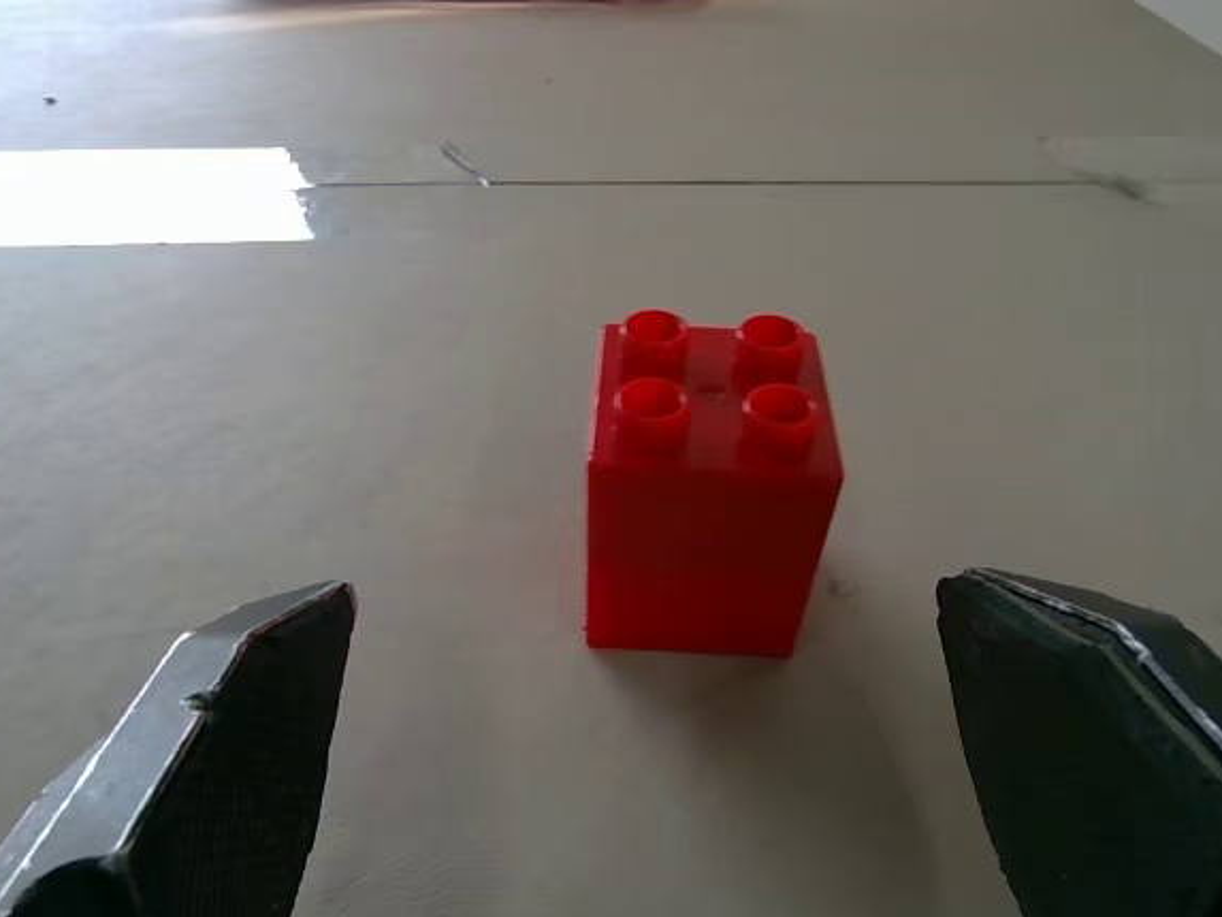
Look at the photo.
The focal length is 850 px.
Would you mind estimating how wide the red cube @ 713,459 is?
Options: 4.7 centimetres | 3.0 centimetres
3.0 centimetres
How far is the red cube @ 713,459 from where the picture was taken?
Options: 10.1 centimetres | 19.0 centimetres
10.1 centimetres
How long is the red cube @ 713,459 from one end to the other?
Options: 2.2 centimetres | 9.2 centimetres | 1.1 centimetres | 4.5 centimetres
4.5 centimetres
